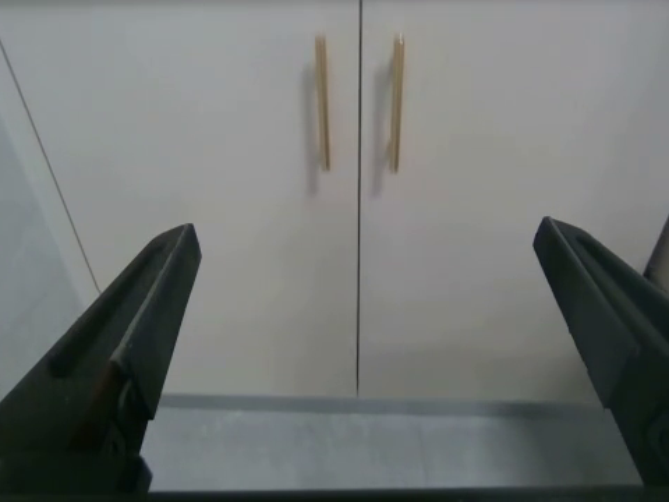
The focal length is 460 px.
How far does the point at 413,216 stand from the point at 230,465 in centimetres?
56.1

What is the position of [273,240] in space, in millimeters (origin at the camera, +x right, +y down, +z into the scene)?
(-83, -14, 626)

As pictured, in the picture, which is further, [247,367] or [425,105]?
[247,367]

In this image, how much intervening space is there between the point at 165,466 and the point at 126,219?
0.472 metres

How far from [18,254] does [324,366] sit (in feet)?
1.541

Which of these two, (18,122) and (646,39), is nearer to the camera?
(646,39)

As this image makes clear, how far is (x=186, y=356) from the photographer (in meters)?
0.756

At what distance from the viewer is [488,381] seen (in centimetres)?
77.1

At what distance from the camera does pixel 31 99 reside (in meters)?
0.529

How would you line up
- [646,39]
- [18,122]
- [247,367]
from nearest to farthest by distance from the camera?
1. [646,39]
2. [18,122]
3. [247,367]

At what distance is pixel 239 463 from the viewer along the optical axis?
2.665 feet

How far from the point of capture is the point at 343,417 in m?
0.878

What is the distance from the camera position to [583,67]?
48.4 centimetres

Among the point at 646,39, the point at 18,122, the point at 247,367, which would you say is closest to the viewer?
the point at 646,39

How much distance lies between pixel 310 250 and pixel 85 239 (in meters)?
0.315

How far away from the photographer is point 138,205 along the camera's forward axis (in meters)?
0.601

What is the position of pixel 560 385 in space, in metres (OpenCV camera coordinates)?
(0.388, 0.230, 0.766)

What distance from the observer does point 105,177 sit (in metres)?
0.580

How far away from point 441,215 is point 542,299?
21.6 cm

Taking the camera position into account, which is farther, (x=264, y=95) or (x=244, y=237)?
(x=244, y=237)

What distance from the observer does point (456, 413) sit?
2.857 feet

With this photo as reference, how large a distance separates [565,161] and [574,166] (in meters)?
0.015

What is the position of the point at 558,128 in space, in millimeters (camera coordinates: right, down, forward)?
(259, -141, 523)
